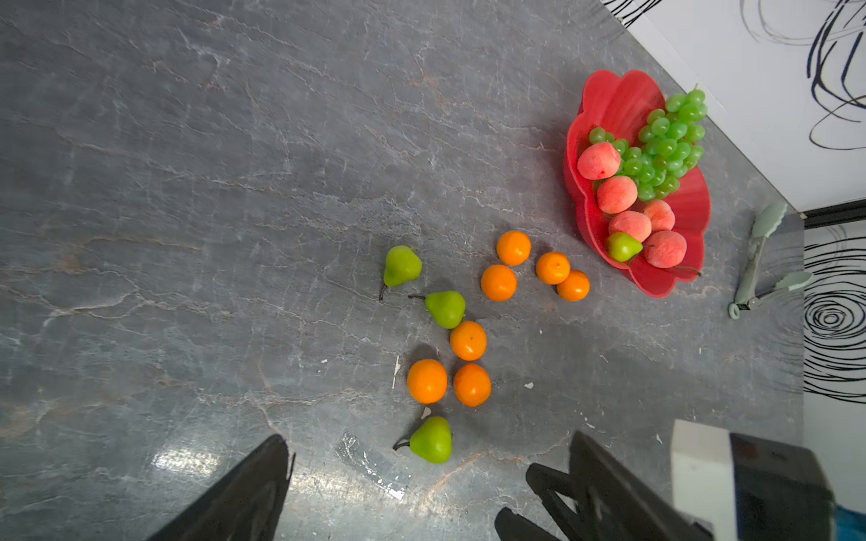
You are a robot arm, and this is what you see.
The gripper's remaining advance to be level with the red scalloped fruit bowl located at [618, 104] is 37 centimetres.
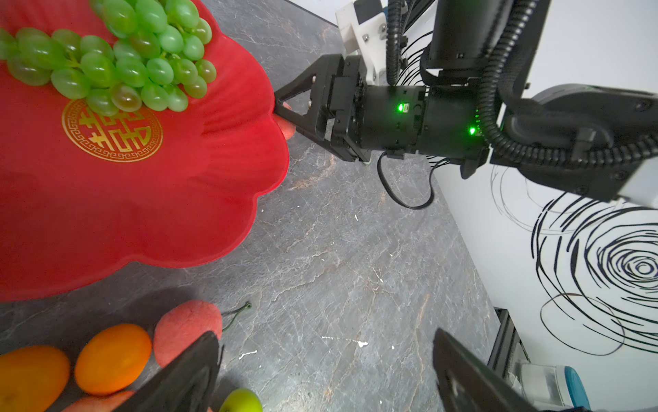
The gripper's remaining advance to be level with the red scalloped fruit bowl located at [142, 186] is 11 centimetres.
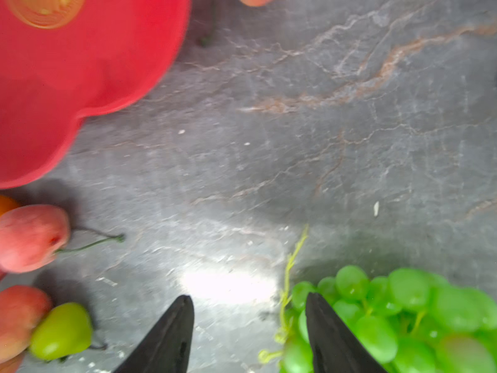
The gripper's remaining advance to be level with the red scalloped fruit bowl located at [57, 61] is 10 centimetres.
